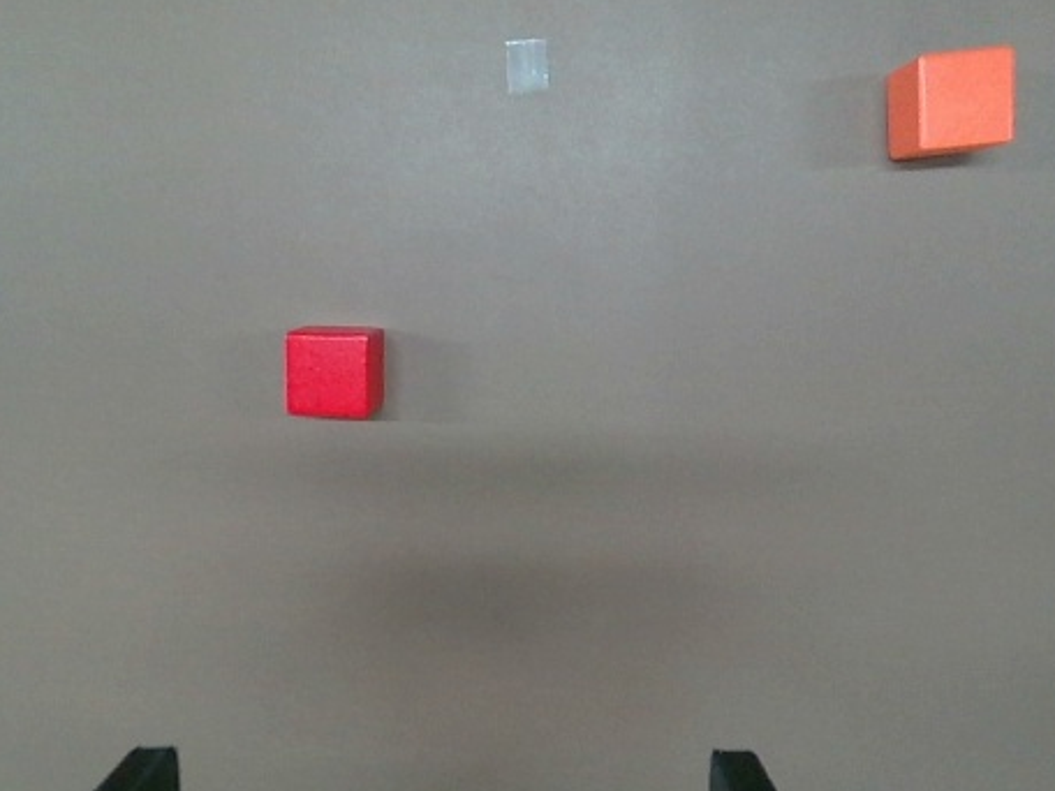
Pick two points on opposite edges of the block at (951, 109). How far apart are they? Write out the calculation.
Real span ≈ 5.2 cm
Opposite edges: (950, 53), (953, 154)
Span in the image = √((953 - 950)² + (154 - 53)²) = 101 px
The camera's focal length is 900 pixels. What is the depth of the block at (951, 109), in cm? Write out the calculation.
Depth = focal length · real span / span in the image = 900 · 5.2 / 101 = 46.3 cm
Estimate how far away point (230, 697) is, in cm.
60.2
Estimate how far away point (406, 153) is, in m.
0.533
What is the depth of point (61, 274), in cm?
55.8
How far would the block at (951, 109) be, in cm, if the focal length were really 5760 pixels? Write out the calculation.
Depth = focal length · real span / span in the image = 5760 · 5.2 / 101 = 296.6 cm
